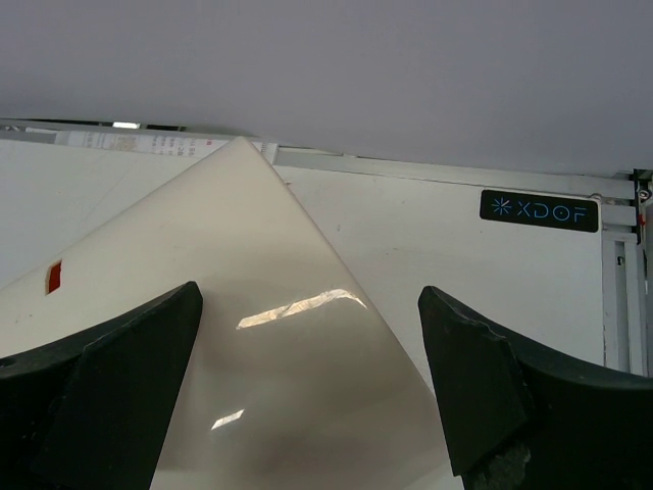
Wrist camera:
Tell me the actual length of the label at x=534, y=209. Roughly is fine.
about 0.11 meters
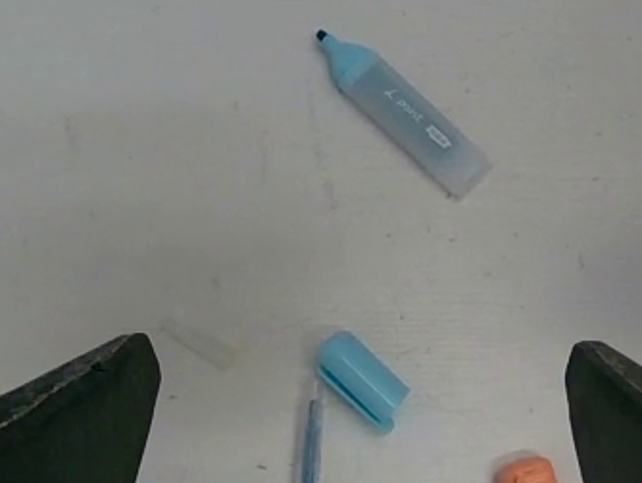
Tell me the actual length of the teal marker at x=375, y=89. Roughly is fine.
about 0.10 meters
